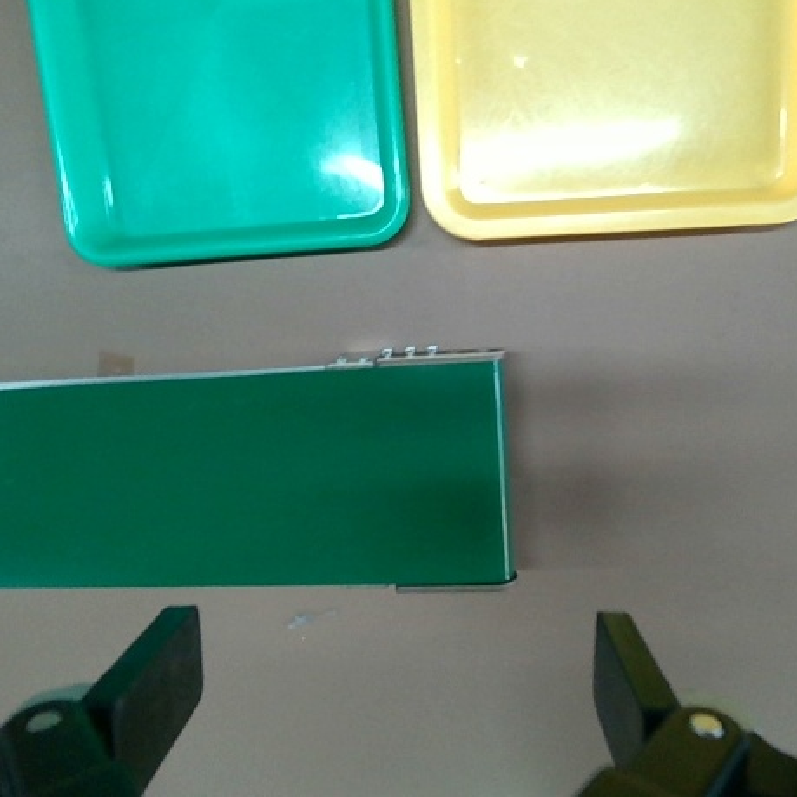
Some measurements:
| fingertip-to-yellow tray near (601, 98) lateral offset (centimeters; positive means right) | 11.6 |
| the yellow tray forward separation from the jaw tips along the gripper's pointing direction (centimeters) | 31.1 |
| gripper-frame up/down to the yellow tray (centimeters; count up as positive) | 21.7 |
